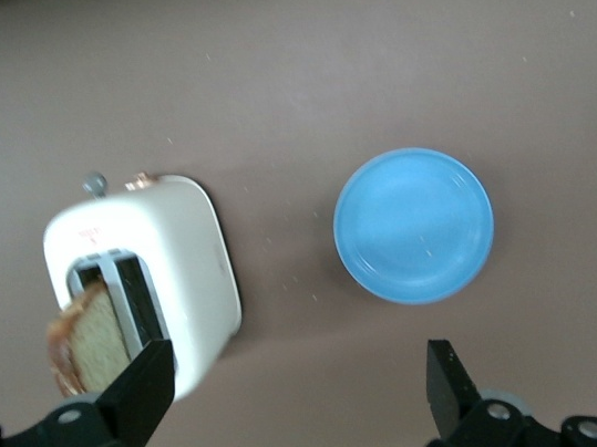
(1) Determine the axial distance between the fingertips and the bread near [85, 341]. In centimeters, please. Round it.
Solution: 21 cm from the fingertips.
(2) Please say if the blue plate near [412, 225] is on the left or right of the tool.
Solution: Confirmed: right.
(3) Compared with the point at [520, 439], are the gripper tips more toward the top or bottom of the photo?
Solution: The gripper tips are nearer the top of the photo than the point at [520, 439].
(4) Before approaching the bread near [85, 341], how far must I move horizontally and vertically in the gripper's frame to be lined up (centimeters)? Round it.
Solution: It's 21 cm left and 10 cm down in the gripper's frame.
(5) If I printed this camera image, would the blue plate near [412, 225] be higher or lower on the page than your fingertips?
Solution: In the camera image, the blue plate near [412, 225] appears higher than the fingertips.
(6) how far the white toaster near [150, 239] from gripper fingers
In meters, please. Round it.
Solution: About 0.31 m from the white toaster near [150, 239].
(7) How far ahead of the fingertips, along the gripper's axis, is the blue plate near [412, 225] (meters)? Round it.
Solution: Roughly 0.39 m.
